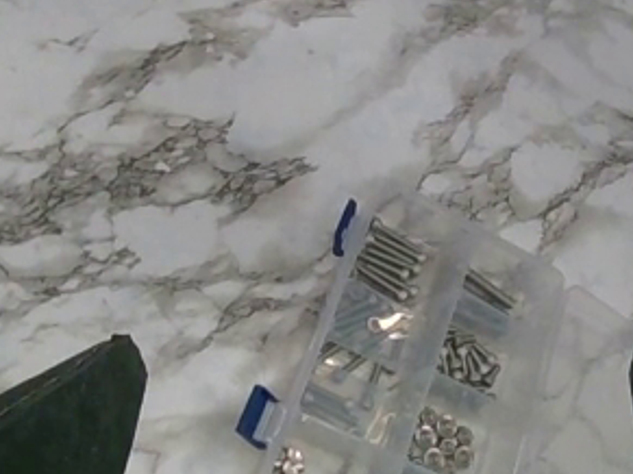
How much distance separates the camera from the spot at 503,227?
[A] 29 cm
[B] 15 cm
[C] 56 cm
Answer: [C]
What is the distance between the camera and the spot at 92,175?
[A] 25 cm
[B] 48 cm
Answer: [B]
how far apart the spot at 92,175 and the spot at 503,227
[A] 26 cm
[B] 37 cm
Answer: [A]
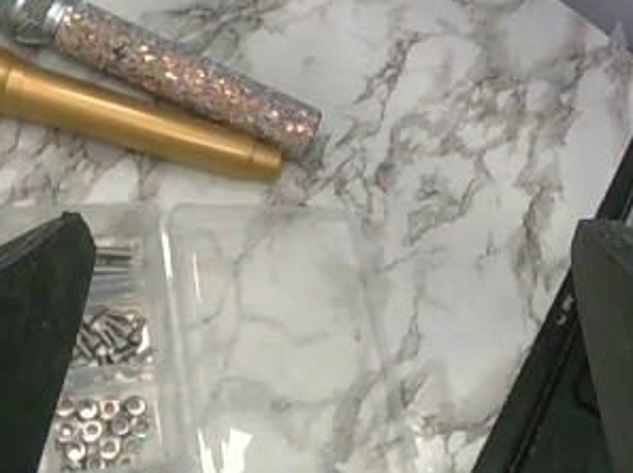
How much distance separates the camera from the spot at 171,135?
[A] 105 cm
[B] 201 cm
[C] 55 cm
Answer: [C]
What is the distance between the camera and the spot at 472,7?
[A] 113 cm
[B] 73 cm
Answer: [B]
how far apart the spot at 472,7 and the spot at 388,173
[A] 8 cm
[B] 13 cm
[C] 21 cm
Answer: [C]
